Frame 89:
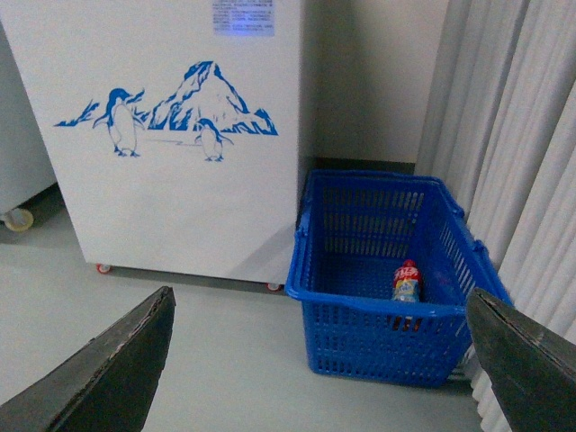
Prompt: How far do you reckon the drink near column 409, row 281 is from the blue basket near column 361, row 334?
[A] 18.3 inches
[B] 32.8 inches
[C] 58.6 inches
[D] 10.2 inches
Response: [D] 10.2 inches

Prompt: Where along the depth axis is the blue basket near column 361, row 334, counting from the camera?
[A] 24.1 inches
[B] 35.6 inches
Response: [A] 24.1 inches

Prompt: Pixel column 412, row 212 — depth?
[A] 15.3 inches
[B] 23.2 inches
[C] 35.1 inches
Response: [C] 35.1 inches

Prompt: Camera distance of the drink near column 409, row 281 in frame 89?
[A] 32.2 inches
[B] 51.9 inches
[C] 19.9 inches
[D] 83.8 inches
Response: [A] 32.2 inches

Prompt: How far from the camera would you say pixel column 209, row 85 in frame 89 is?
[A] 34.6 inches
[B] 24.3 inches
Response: [B] 24.3 inches

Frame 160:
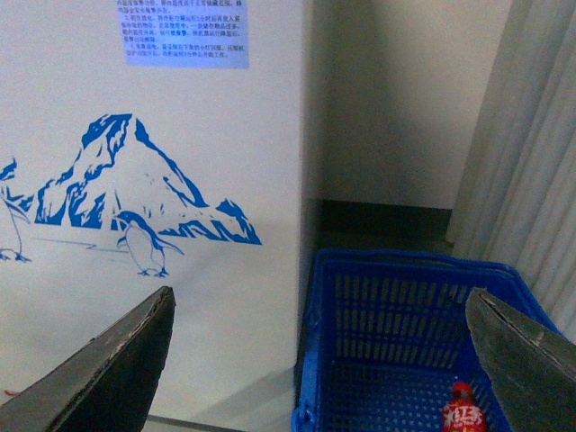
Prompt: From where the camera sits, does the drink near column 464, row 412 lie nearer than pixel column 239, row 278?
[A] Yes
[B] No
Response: [B] No

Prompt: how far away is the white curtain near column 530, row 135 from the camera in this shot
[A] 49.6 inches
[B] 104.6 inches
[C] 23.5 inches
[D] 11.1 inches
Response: [C] 23.5 inches

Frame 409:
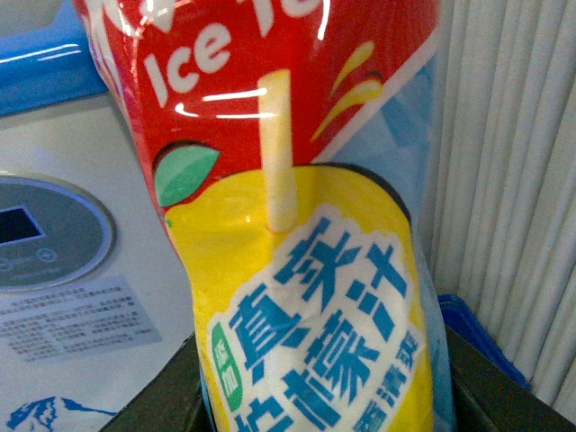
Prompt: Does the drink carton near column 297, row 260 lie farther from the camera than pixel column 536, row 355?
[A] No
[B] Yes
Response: [A] No

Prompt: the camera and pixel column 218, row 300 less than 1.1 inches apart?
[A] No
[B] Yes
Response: [A] No

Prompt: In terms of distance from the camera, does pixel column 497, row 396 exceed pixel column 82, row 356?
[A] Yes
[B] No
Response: [B] No

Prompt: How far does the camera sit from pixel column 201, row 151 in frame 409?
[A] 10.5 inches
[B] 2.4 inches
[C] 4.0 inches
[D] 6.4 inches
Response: [B] 2.4 inches

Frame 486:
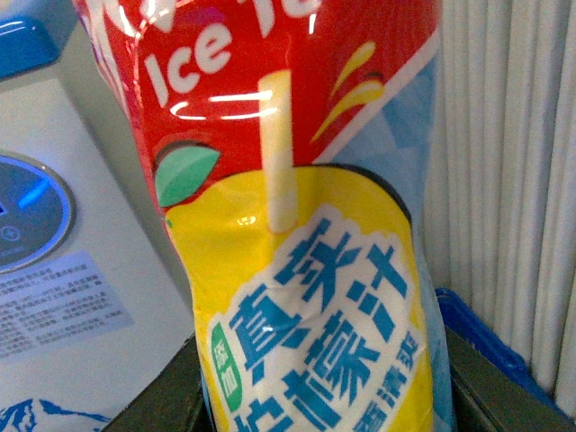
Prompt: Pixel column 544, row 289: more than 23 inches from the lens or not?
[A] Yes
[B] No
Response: [B] No

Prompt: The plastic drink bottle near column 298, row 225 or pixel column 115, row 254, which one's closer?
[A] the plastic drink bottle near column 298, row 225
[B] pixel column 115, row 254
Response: [A] the plastic drink bottle near column 298, row 225

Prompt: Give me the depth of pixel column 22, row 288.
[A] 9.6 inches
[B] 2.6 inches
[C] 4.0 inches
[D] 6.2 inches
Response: [A] 9.6 inches

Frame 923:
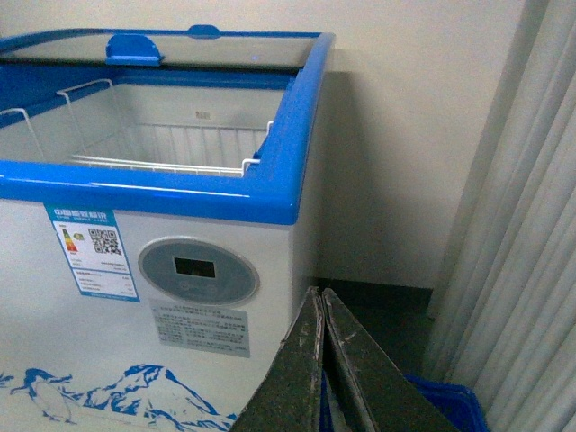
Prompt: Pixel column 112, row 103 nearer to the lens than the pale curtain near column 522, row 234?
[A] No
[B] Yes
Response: [A] No

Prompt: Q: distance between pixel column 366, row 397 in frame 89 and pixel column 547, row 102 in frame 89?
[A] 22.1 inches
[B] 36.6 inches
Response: [A] 22.1 inches

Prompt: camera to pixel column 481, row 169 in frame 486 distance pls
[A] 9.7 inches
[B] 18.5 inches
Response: [B] 18.5 inches

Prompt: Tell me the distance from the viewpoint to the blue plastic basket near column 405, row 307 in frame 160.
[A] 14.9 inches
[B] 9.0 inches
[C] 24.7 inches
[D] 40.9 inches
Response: [C] 24.7 inches

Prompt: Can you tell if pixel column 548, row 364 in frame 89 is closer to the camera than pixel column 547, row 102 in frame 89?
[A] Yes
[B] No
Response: [A] Yes

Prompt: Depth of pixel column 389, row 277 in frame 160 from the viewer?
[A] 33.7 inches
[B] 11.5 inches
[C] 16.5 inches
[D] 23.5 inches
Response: [D] 23.5 inches

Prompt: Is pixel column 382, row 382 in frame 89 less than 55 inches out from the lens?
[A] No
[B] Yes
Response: [B] Yes

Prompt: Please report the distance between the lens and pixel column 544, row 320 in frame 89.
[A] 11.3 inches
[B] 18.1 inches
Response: [B] 18.1 inches

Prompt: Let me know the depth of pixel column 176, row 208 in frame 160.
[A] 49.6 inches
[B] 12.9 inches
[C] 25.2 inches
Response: [B] 12.9 inches

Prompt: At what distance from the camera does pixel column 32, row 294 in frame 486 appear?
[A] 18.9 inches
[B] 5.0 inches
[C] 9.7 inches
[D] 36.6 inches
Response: [C] 9.7 inches

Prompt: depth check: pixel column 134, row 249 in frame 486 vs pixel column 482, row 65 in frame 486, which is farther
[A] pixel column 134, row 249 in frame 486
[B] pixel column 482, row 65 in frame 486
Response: [B] pixel column 482, row 65 in frame 486

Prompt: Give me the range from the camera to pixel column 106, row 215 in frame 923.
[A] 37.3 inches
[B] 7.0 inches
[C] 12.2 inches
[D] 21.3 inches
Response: [C] 12.2 inches

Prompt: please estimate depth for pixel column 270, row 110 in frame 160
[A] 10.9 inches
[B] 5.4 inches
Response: [A] 10.9 inches

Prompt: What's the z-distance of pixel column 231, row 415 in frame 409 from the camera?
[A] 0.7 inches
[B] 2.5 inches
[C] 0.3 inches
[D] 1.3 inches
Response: [B] 2.5 inches

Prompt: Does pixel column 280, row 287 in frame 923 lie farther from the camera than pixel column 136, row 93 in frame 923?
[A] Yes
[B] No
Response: [B] No

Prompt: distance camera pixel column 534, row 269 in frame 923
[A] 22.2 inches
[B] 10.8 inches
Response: [A] 22.2 inches

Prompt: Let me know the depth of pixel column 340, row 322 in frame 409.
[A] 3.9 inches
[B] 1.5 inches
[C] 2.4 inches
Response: [C] 2.4 inches

